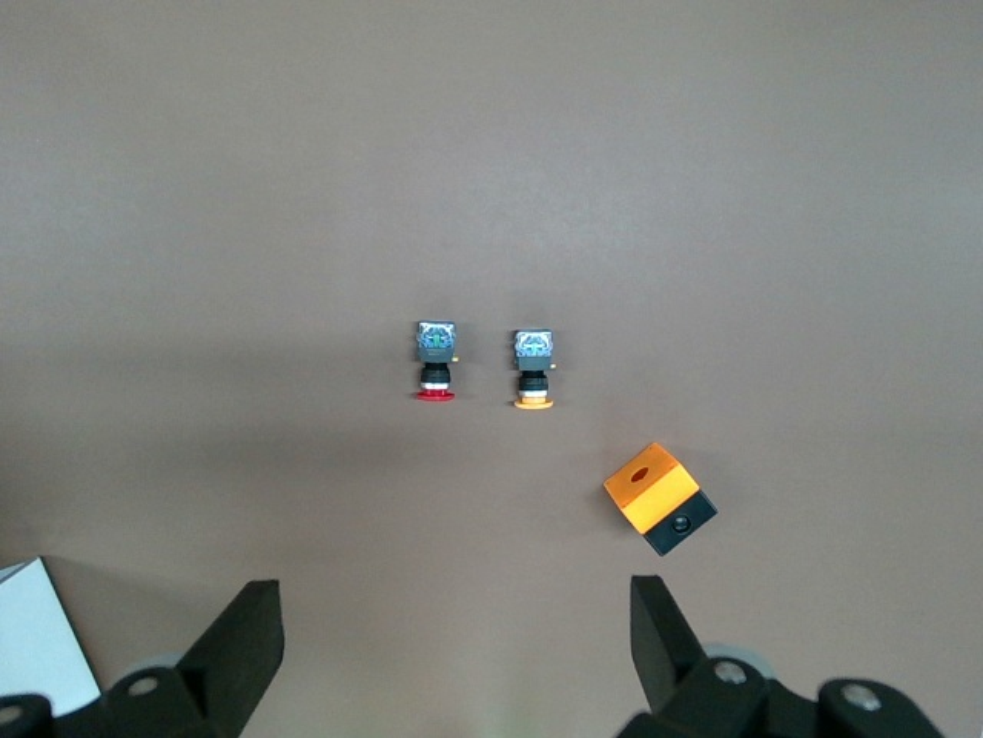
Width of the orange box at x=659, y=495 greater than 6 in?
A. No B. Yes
A.
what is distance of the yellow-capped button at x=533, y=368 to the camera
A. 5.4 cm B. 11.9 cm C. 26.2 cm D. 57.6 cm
D.
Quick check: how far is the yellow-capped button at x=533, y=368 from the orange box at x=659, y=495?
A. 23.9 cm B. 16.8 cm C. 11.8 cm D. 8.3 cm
B.
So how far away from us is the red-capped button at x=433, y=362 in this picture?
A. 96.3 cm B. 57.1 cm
B.
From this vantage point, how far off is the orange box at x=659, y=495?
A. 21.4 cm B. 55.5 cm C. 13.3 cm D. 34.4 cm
B.
